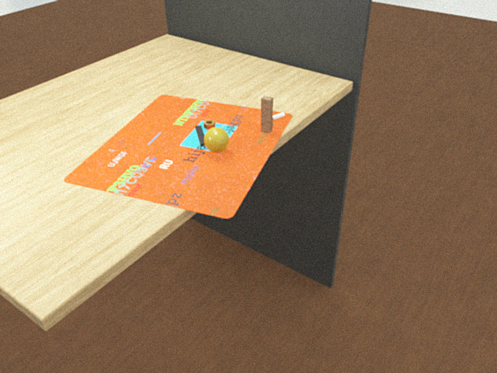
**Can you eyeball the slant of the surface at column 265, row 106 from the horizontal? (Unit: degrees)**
90

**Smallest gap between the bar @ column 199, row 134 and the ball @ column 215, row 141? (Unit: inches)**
0.5

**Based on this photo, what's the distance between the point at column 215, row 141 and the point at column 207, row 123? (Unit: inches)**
5.3

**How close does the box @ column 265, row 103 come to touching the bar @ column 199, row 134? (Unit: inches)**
5.4

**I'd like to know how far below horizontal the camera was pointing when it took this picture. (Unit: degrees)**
36

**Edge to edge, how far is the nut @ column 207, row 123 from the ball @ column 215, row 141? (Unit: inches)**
2.9

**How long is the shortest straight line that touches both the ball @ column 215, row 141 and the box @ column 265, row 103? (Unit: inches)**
4.1

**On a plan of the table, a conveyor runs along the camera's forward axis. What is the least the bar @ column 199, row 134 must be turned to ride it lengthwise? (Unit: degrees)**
13

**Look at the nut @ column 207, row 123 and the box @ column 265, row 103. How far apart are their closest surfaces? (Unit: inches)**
4.6

